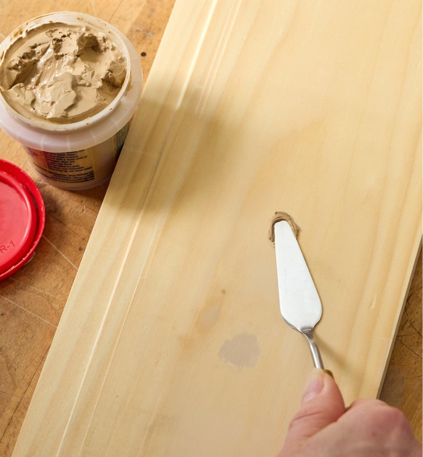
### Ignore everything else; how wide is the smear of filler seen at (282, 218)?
1.5 cm.

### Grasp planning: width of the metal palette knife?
1.9 cm.

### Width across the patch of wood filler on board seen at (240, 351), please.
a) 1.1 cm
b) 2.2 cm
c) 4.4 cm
b)

